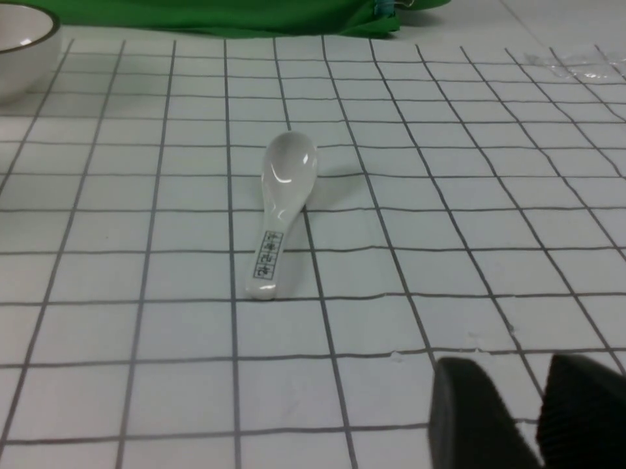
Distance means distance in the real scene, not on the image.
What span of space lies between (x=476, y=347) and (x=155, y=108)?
1.029ft

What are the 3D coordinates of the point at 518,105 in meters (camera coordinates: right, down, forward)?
(0.183, -0.114, 0.534)

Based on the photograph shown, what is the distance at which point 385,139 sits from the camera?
46.9cm

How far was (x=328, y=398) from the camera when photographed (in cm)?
27.3

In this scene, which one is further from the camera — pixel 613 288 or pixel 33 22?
pixel 33 22

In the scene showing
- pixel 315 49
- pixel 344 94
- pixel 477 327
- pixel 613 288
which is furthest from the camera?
pixel 315 49

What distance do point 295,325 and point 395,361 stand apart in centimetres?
5.4

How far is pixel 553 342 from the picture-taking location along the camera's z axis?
31.3 centimetres

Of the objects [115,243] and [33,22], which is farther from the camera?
[33,22]

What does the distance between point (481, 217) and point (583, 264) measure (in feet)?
0.22

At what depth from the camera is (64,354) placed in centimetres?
27.9

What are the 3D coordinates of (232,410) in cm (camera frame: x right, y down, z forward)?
(-3.6, 7.9, 26.3)

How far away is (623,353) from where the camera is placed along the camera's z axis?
1.023 feet

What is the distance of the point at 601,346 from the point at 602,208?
13.9cm

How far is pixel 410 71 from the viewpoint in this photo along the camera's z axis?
0.57 metres

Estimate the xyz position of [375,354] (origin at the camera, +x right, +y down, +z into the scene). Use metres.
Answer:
(0.031, 0.060, 0.296)

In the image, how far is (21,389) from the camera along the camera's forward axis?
261 millimetres

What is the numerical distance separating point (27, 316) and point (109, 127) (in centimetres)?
19.4

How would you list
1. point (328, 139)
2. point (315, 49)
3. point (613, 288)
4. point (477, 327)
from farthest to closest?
point (315, 49) > point (328, 139) > point (613, 288) > point (477, 327)

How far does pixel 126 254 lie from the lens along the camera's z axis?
1.107 feet

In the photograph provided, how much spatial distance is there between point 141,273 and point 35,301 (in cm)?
5.5

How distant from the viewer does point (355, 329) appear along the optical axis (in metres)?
0.31

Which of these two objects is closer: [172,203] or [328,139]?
[172,203]
